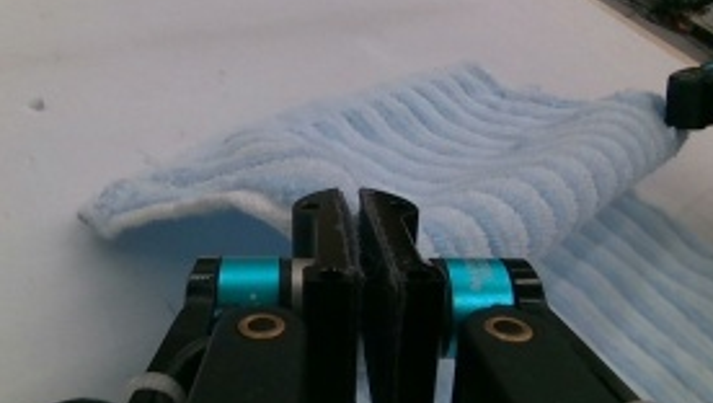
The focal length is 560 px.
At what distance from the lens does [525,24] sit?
452 millimetres

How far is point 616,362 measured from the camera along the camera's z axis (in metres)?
0.21

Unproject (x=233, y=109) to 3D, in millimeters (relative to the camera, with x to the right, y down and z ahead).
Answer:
(-54, -40, 242)

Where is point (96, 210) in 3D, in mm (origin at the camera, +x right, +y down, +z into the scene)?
(-82, 3, 168)

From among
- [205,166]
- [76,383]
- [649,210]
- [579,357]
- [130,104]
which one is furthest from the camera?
[649,210]

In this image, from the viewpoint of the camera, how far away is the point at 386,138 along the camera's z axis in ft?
0.79

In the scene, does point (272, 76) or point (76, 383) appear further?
point (272, 76)

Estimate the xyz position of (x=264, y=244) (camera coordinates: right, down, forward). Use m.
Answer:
(-0.033, 0.015, 0.196)

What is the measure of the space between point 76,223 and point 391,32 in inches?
9.59

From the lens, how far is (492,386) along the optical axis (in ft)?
0.21

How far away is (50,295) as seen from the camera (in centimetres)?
15.1

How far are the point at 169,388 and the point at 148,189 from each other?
0.397 ft

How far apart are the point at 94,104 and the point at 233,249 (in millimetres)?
85

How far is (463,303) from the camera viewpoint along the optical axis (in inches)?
3.24

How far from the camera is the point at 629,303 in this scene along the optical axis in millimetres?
245

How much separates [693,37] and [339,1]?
3.38 meters

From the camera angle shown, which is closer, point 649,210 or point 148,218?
point 148,218

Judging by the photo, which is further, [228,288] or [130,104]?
[130,104]

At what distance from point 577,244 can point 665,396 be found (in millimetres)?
71

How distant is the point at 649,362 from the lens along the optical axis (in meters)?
0.22

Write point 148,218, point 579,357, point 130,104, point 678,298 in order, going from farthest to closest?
point 678,298 → point 130,104 → point 148,218 → point 579,357

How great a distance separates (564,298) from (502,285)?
0.16m

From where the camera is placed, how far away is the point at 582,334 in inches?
8.62
